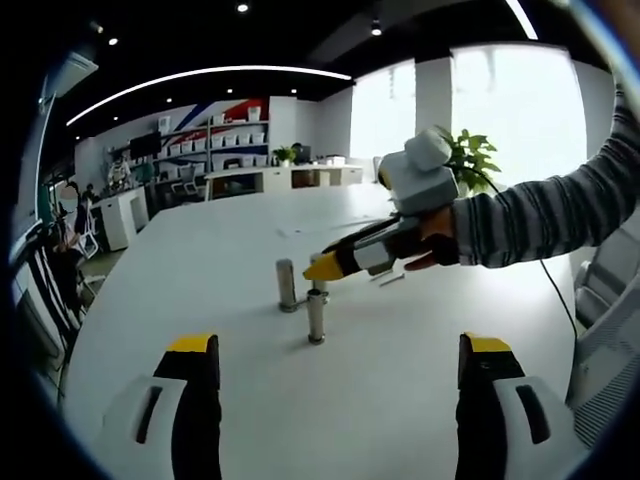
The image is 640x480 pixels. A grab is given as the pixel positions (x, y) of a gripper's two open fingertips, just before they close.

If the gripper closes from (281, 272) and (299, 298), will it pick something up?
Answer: Yes

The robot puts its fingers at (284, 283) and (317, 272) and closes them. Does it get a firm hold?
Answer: No

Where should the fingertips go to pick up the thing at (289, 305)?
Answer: [[267, 289], [303, 278]]

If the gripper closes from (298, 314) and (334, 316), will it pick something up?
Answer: Yes

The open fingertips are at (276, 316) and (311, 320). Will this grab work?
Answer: No

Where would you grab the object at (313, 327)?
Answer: [[303, 306], [330, 327]]

